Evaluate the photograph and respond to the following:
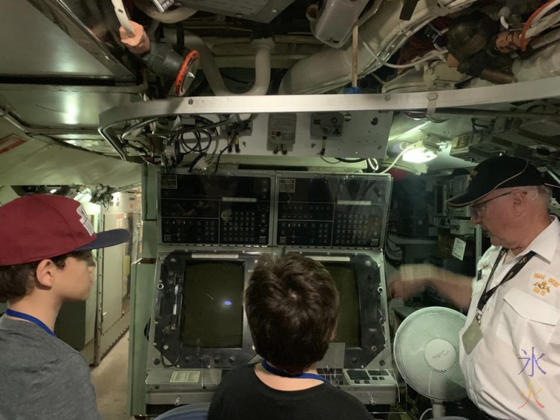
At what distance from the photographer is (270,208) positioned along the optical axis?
2.26 metres

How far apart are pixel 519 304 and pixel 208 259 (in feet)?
5.54

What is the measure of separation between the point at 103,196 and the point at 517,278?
4.31 metres

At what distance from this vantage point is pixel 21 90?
4.25ft

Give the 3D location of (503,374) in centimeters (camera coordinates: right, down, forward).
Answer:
(94, 69, 146)

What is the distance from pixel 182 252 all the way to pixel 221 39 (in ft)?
4.29

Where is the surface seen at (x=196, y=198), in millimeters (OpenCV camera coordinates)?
(-537, -72, 2213)

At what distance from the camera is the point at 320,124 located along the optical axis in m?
1.94

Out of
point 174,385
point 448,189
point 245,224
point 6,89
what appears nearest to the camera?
point 6,89

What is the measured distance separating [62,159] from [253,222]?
60.1 inches

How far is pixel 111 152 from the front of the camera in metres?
2.75

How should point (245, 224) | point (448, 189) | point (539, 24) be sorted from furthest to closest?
1. point (448, 189)
2. point (245, 224)
3. point (539, 24)

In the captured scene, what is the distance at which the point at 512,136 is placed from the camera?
68.2 inches

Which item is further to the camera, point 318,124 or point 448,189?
point 448,189

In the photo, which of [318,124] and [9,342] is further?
[318,124]

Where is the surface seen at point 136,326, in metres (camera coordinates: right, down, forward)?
(-1.02, 0.82, 2.43)

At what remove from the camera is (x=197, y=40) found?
1.45 meters

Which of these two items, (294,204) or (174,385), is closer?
(174,385)

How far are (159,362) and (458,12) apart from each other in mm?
2222

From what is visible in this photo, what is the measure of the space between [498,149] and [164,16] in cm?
182

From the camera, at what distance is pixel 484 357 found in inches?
60.3

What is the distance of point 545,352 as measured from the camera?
4.56ft

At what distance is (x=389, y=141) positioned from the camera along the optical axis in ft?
8.57
